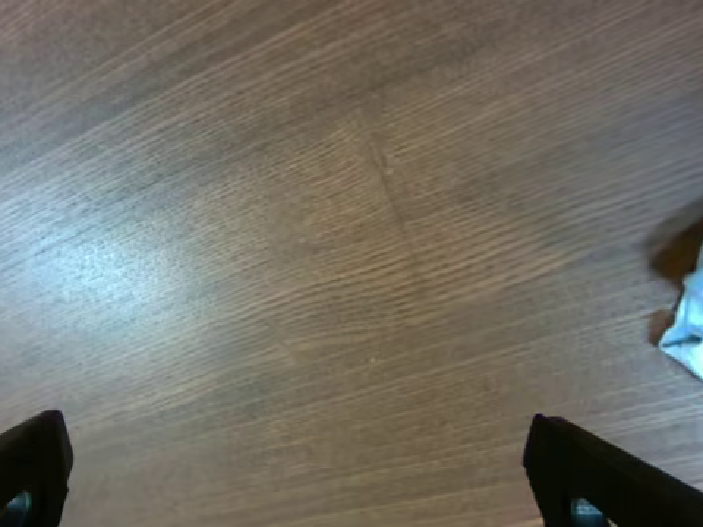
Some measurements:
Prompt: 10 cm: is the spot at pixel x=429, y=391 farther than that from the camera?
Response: Yep

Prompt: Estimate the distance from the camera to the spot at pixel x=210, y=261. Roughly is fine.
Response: 23 cm

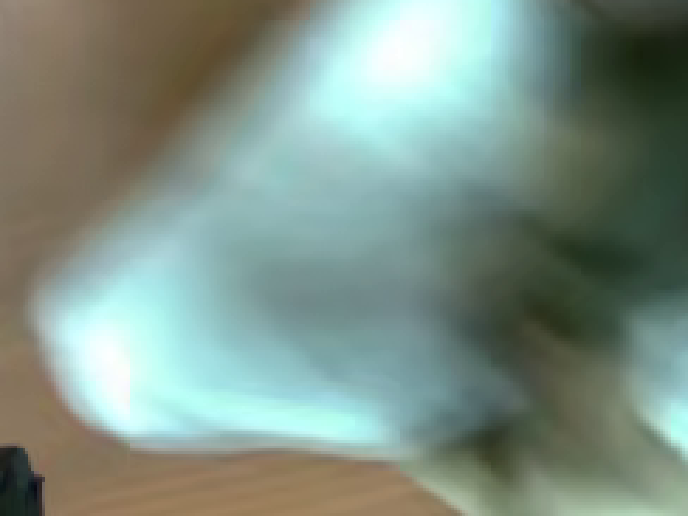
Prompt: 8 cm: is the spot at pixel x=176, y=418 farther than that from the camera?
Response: Yep

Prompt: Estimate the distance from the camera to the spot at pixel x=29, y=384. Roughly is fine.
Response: 19 cm

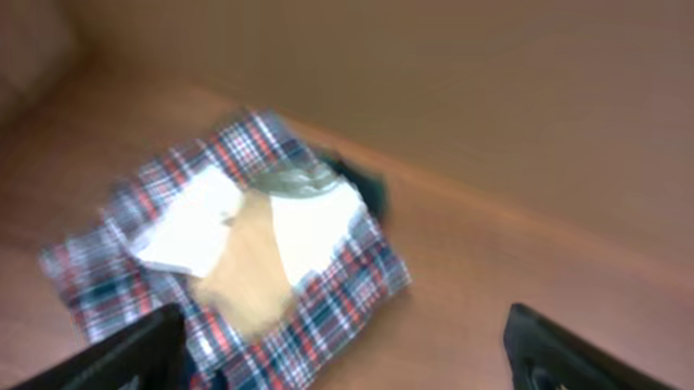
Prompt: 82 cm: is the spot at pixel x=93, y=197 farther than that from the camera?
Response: Nope

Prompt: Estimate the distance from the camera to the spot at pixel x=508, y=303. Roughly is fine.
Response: 43 cm

